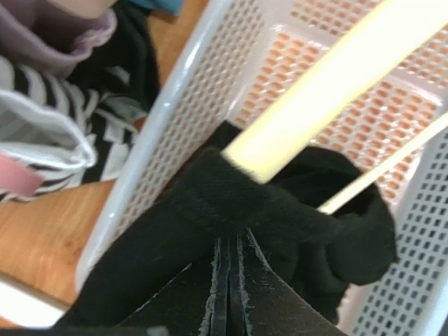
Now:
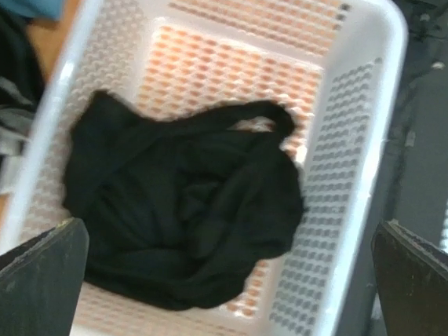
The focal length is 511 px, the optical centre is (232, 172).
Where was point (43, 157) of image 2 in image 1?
[148, 156]
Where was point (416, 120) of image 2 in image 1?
out of view
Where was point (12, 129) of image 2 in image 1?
[121, 118]
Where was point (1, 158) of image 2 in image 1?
[109, 145]
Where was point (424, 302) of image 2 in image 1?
on the gripper
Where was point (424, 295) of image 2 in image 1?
on the gripper
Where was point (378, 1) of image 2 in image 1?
out of view
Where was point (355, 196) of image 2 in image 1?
out of view
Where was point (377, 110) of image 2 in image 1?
out of view
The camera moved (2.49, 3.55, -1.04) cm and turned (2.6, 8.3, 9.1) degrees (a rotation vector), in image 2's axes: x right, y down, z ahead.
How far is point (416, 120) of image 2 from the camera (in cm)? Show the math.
In image 1: out of view, so can't triangulate
Depth ≈ 53.3 cm
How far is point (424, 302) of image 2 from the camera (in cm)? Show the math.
In image 1: it moves with the camera, so can't triangulate
Depth ≈ 11.0 cm
